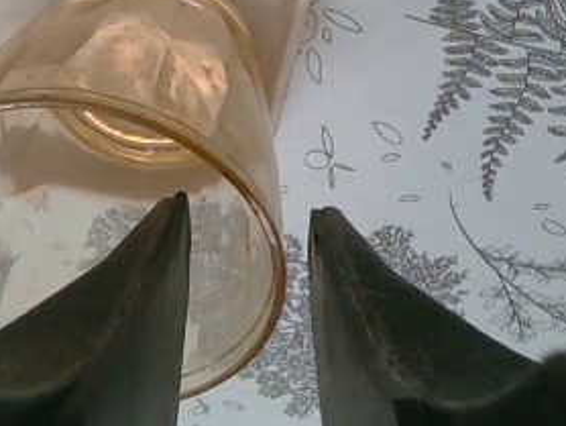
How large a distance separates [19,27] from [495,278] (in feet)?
0.51

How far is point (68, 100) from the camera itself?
121 mm

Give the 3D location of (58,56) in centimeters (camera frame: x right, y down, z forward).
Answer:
(-3.9, -2.7, 13.5)

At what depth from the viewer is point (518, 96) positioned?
0.687ft

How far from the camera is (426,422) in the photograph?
0.161 feet

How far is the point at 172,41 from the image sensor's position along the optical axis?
15.4cm

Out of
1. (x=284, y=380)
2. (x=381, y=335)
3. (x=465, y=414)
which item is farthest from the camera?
(x=284, y=380)

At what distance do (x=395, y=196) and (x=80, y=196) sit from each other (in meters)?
0.09

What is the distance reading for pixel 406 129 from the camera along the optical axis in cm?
21.7

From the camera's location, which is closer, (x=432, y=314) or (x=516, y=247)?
(x=432, y=314)

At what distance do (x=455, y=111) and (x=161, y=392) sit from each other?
133 mm

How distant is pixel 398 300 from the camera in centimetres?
9.9

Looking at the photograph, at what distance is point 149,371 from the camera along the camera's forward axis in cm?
9.3

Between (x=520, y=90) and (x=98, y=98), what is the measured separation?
0.412 feet

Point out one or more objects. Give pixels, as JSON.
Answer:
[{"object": "amber glass", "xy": [92, 100]}]

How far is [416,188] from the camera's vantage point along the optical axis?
0.751 feet

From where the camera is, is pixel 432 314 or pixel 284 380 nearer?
pixel 432 314

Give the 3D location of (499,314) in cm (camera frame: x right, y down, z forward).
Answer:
(6.8, 3.1, 25.8)
